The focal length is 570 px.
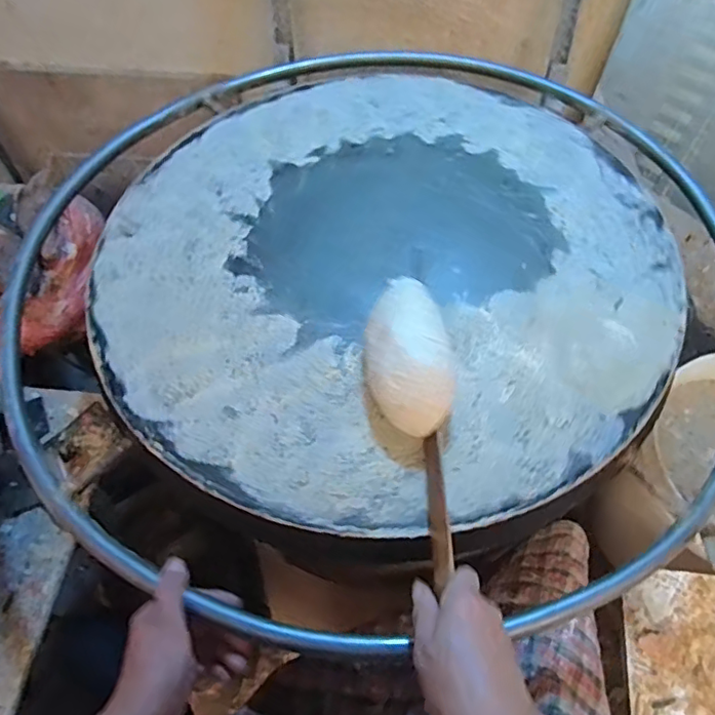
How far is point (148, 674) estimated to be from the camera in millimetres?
424

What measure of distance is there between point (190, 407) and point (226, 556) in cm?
66.5

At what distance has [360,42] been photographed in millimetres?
988

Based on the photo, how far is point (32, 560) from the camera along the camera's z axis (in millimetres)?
699

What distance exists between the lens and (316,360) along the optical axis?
56.8 cm

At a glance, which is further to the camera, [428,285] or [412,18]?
[412,18]

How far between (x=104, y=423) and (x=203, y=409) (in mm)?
307

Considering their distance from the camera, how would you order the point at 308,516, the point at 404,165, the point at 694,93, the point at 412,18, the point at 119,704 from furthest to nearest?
the point at 412,18 → the point at 694,93 → the point at 404,165 → the point at 308,516 → the point at 119,704

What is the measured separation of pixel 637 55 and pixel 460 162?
16.46 inches

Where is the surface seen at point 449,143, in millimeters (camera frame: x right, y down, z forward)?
(121, -273, 739)

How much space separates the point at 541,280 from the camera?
61.1cm

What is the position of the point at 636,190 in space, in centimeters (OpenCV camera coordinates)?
(34.1, -20.3, 68.5)

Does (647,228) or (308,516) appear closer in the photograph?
(308,516)

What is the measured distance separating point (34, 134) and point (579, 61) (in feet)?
3.335

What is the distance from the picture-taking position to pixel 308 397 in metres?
0.548

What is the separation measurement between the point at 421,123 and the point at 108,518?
1085mm

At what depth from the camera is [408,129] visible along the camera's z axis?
0.757m

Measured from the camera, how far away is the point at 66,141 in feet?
3.860

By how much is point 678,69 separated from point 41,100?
3.638ft

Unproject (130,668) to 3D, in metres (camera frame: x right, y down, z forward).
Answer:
(-0.167, 0.232, 0.431)

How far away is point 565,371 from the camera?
0.547 metres

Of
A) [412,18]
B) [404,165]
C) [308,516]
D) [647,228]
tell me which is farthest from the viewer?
[412,18]

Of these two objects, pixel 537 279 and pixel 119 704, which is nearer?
pixel 119 704
